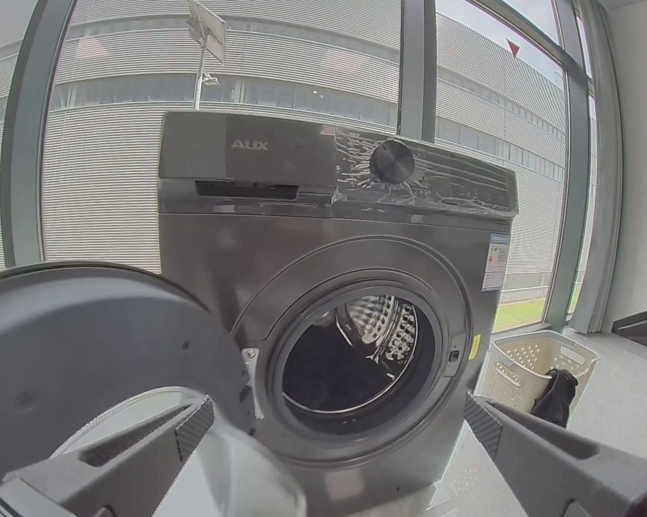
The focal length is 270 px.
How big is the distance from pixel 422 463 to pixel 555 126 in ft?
6.934

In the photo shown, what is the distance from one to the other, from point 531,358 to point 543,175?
127.9 centimetres

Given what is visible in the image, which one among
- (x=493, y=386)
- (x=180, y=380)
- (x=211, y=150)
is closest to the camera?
(x=180, y=380)

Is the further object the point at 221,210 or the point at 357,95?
the point at 357,95

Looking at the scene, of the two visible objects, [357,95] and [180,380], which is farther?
[357,95]

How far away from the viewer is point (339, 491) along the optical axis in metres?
0.464

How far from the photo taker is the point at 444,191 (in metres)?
0.376

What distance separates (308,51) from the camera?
0.937 meters

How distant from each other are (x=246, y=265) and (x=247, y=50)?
3.292ft

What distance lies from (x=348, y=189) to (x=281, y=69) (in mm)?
907

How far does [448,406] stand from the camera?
498mm

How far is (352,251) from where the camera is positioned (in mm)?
366

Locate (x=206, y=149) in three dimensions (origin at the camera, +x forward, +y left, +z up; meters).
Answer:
(0.281, 0.133, 0.125)

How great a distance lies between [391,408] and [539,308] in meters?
1.928

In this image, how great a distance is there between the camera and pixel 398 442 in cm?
48.4

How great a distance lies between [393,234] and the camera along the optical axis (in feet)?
1.223

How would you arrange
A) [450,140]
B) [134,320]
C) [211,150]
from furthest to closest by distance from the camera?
[450,140] → [211,150] → [134,320]

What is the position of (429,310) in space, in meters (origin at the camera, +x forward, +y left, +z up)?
(0.428, -0.178, -0.088)

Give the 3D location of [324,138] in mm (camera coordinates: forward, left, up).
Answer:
(322, -1, 151)

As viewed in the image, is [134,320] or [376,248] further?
[376,248]

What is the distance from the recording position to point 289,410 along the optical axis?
417 mm

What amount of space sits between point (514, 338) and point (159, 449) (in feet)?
3.459

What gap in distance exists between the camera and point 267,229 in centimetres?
32.3
